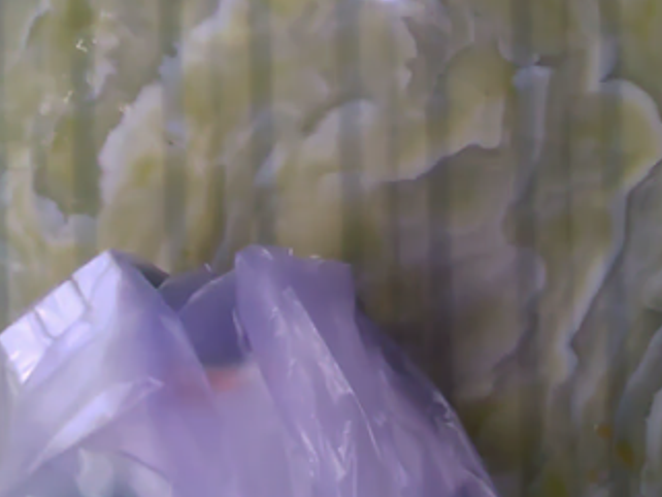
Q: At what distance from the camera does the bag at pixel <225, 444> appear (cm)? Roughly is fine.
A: approx. 32 cm
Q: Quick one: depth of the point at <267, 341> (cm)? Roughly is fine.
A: approx. 34 cm
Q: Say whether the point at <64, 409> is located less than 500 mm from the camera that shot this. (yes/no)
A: yes
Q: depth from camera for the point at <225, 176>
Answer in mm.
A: approx. 437 mm
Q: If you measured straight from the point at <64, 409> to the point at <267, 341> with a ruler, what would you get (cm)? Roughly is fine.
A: approx. 7 cm
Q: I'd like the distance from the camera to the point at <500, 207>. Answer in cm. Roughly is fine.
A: approx. 42 cm
